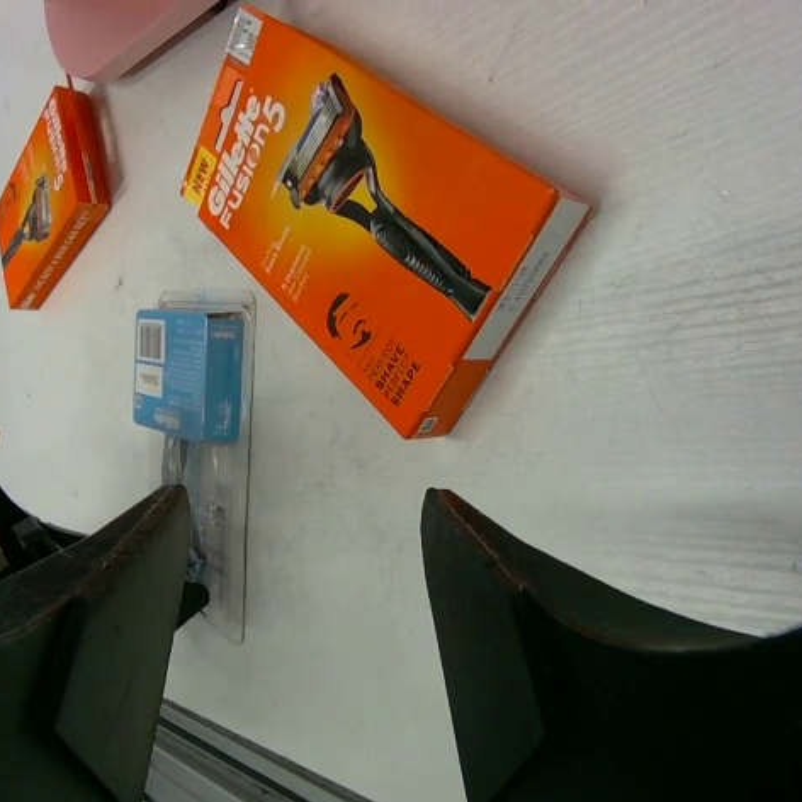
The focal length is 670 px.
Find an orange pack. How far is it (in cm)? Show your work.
Pixel: (398, 237)
Endpoints: (290, 313), (419, 104)
Size in pixels = √((419 - 290)² + (313 - 104)²) = 246 px
Real size ≈ 9.7 cm
Distance from the camera = focal length × real size / size in pixels = 670 × 9.7 / 246 = 26.4 cm
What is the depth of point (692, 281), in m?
0.190
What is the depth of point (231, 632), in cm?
38.3
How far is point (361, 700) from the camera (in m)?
0.303
